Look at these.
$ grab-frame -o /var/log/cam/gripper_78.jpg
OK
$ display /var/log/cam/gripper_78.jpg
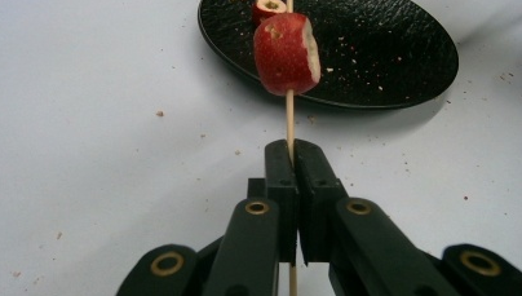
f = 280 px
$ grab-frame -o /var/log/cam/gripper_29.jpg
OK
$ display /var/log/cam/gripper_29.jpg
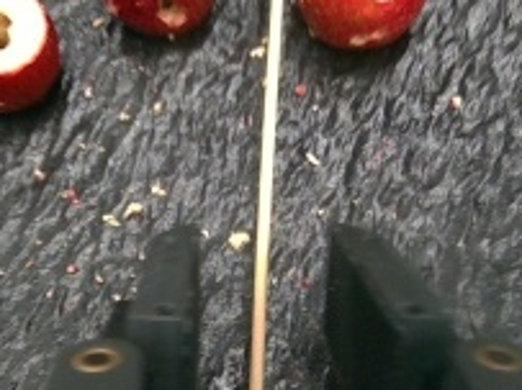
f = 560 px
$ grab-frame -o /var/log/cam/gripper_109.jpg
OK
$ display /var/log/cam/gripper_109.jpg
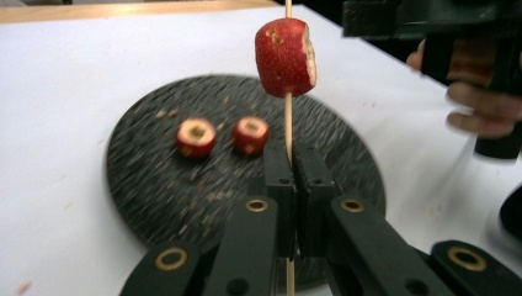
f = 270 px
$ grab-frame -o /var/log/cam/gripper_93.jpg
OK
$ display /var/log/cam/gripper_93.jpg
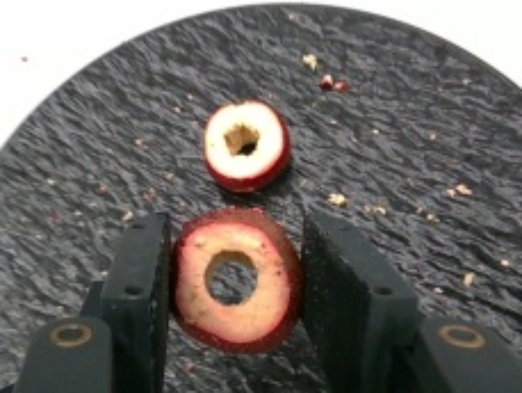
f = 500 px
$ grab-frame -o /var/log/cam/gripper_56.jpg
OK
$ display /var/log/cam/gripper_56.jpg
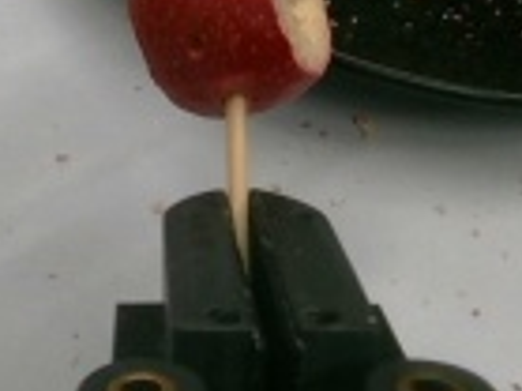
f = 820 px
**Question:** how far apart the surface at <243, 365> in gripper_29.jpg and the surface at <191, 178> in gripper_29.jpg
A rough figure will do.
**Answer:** 2in

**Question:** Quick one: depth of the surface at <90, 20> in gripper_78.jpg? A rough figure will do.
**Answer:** 9in

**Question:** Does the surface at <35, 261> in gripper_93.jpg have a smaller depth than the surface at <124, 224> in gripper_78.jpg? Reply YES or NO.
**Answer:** NO

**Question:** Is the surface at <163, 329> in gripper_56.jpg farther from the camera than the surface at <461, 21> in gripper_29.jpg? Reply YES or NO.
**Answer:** NO

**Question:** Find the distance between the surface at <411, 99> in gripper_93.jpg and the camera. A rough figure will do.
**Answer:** 7in

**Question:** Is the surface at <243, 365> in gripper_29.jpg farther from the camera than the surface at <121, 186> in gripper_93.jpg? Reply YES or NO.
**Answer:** NO

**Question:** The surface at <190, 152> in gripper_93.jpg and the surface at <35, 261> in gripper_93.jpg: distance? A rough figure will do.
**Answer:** 3in

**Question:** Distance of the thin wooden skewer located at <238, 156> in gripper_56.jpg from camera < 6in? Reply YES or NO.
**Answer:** YES

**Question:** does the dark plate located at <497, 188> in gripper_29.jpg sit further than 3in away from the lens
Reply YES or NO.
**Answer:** YES

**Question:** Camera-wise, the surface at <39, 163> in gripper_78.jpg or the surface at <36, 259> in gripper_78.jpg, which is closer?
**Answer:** the surface at <36, 259> in gripper_78.jpg

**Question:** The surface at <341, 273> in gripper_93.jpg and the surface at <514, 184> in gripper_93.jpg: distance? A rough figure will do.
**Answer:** 4in

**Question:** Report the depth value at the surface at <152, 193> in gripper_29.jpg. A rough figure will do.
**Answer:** 5in

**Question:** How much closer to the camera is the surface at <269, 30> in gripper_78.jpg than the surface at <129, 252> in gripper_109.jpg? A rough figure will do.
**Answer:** 2in

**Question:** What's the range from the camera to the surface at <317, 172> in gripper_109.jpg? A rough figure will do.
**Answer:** 3in

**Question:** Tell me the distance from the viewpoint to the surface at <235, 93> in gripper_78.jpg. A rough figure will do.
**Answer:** 8in

